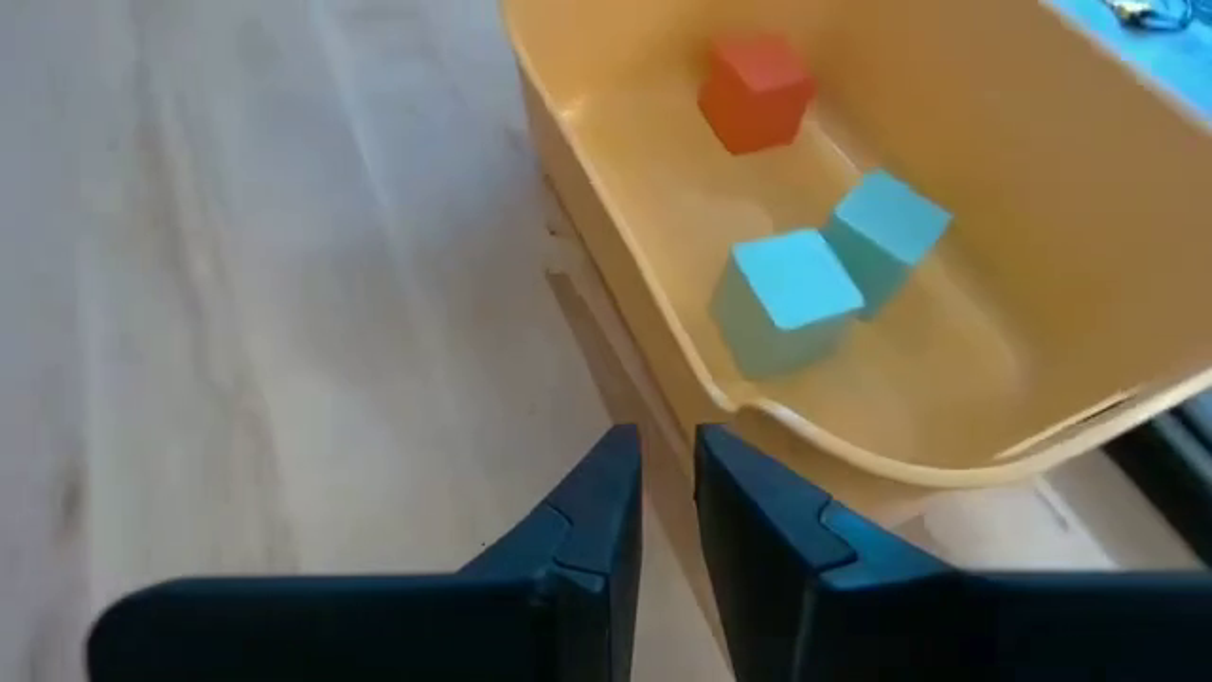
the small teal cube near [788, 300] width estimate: 1.6 inches
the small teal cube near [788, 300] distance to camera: 6.9 inches
